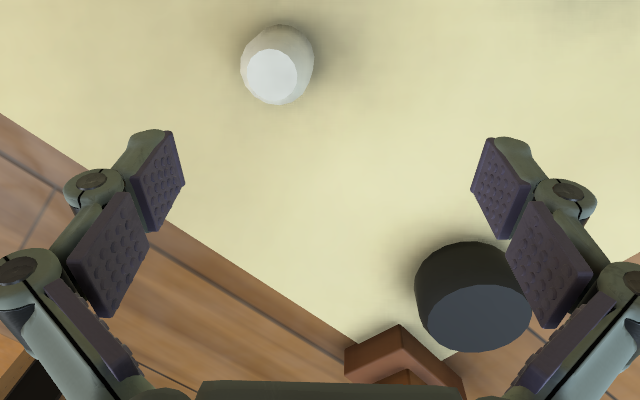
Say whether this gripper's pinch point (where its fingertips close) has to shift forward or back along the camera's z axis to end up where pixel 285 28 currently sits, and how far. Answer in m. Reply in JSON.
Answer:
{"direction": "forward", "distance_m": 0.038}

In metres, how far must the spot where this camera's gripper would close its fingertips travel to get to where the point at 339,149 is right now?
0.08

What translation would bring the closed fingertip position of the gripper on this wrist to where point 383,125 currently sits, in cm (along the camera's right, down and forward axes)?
(3.1, -2.6, 6.9)

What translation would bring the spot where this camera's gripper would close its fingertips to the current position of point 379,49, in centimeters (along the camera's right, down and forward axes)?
(2.6, -5.9, 4.9)

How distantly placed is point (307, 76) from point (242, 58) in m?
0.03

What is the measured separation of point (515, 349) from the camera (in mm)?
303

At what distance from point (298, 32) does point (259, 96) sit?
38 mm

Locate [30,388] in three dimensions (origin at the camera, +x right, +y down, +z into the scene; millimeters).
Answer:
(-552, 359, 738)

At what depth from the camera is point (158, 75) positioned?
0.660ft

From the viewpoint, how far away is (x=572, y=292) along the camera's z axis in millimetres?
89

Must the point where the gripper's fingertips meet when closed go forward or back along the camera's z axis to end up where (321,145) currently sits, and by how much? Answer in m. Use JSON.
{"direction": "forward", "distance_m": 0.078}

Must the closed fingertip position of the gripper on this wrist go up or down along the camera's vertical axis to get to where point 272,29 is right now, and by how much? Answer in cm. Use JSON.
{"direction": "up", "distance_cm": 6.1}

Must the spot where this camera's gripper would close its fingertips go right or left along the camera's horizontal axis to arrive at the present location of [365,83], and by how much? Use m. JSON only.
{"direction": "right", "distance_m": 0.020}

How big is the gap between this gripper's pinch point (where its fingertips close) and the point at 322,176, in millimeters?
88

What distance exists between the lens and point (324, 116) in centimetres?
20.8

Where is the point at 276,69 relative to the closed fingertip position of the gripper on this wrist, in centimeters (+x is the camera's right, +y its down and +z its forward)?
(-2.1, -4.1, 2.5)

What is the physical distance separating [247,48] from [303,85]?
0.093 feet

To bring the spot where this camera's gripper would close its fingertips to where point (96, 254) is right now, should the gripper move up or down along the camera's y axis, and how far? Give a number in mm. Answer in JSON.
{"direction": "down", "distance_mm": 28}

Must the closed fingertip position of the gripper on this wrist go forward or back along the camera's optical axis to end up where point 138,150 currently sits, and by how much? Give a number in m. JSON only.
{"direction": "back", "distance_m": 0.019}

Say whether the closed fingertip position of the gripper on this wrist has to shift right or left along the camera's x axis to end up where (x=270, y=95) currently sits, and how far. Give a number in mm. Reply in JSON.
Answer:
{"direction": "left", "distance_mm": 25}
